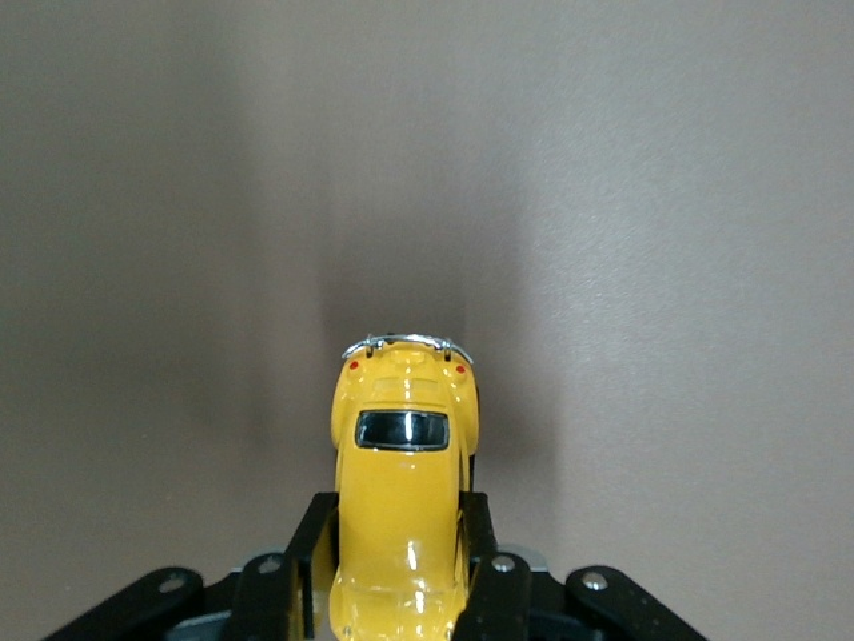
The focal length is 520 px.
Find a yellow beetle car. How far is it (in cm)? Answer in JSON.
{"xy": [404, 406], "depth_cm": 14.4}
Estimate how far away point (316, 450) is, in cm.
19.7
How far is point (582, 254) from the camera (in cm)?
17.8
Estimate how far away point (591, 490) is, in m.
0.19
